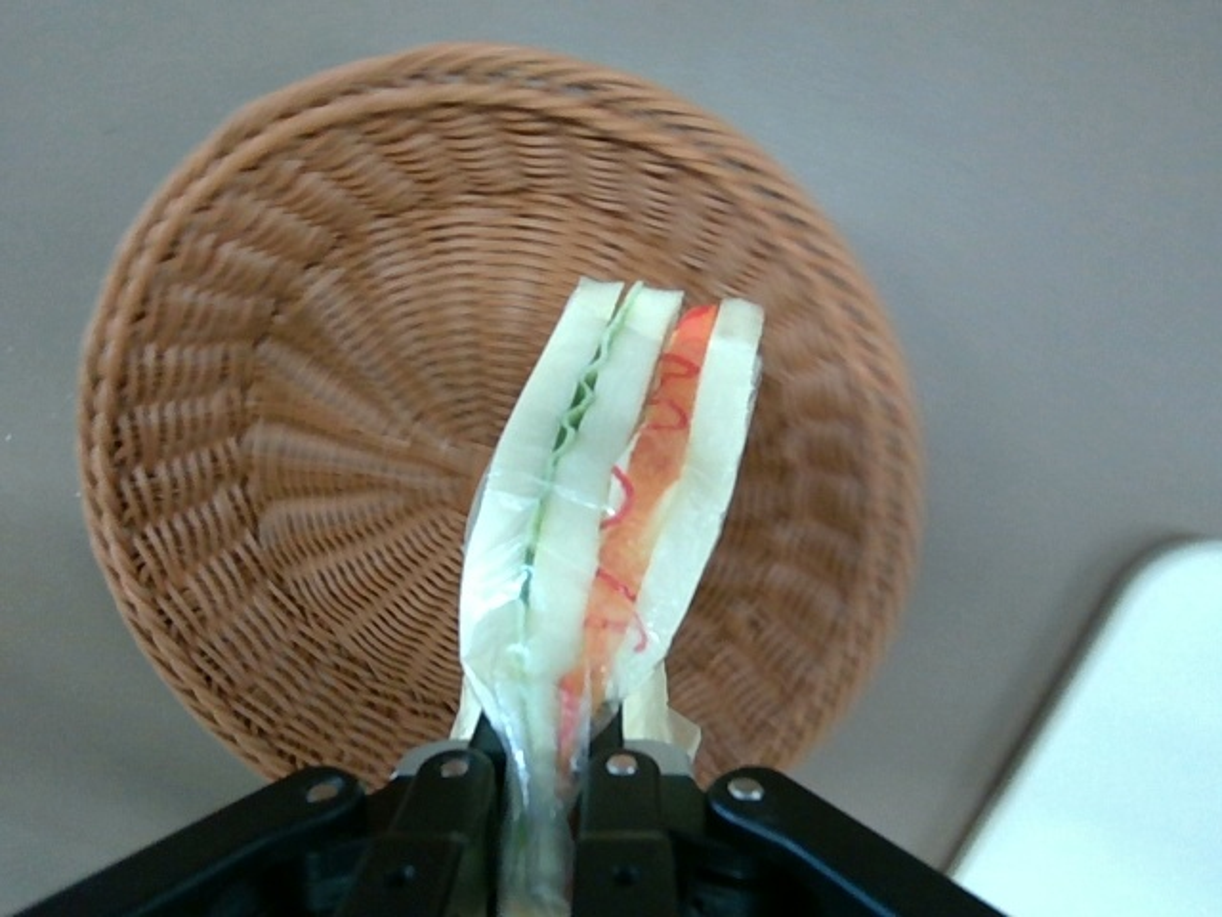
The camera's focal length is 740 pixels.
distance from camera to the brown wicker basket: 28.6 centimeters
